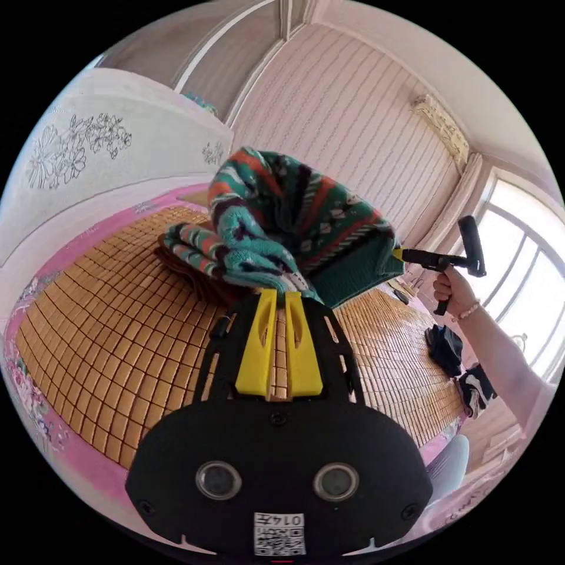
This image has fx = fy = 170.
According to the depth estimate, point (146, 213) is 19.3 in from the camera.
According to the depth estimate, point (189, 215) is 24.9 in from the camera.
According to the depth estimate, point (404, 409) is 12.8 in from the camera.
